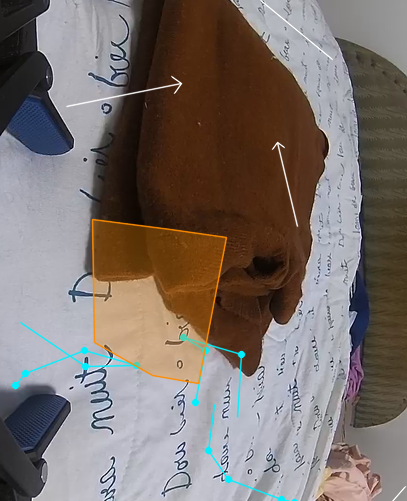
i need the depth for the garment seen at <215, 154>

Roughly 7.2 inches from the viewpoint.

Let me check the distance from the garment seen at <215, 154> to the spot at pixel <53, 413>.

It's about 5.6 inches.

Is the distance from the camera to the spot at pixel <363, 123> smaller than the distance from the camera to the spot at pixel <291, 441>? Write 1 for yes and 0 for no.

0

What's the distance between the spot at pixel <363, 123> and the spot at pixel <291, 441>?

Around 43.7 inches.

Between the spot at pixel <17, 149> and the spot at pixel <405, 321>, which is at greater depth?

The more distant is the spot at pixel <405, 321>.

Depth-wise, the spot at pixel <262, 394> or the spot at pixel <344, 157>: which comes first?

The spot at pixel <262, 394> is the nearer one.

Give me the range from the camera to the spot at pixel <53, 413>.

That's 4.2 inches.

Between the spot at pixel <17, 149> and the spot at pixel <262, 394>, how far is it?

That's roughly 11.5 inches.

